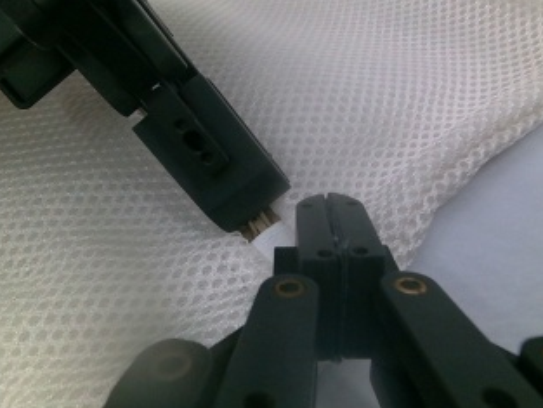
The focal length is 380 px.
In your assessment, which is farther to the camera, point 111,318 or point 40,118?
point 40,118

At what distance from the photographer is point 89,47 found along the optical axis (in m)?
0.107

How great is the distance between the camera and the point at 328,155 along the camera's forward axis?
0.117 m

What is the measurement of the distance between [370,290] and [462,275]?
57mm

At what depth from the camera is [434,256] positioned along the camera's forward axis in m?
0.112

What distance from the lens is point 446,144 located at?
0.369 feet

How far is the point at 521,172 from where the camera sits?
13.0cm

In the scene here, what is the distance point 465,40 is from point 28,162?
0.601ft

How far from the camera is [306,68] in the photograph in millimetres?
155

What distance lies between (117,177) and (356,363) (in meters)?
0.100

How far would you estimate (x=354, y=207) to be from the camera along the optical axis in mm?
93

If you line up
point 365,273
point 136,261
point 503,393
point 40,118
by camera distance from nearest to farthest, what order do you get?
point 503,393 → point 365,273 → point 136,261 → point 40,118

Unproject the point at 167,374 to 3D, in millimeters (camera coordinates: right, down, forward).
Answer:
(-14, 23, 52)

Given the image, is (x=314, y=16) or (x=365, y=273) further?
(x=314, y=16)

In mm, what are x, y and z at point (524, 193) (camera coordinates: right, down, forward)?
(88, -4, 126)

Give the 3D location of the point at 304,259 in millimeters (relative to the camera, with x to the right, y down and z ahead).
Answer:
(7, 11, 75)

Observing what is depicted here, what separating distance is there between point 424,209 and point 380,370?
0.047m

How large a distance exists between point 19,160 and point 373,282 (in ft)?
0.452

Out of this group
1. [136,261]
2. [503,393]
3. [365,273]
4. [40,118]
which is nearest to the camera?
[503,393]

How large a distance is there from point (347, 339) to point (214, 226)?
0.167 ft

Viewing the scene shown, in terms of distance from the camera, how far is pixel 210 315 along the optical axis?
0.304ft

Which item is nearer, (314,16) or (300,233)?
(300,233)

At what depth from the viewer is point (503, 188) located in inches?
5.02
